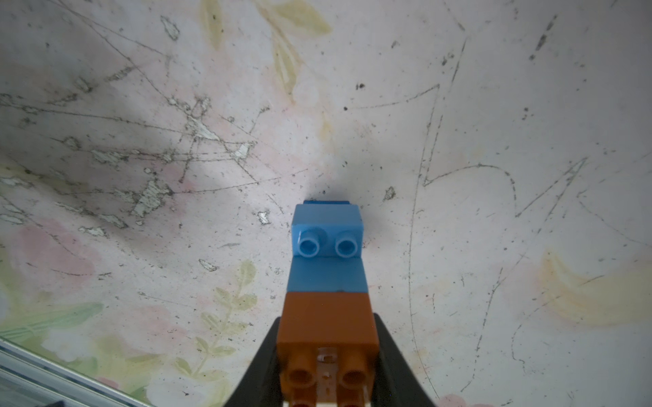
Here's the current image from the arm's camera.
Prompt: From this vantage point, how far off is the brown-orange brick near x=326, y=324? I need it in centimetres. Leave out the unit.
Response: 7.5

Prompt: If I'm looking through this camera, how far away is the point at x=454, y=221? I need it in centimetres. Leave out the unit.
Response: 16.2

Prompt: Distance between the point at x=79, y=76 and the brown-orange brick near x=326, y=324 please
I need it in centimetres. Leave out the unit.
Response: 18.1

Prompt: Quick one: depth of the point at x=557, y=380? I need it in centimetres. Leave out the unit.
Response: 23.3

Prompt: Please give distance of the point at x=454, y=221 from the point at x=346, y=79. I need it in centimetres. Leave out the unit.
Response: 11.6

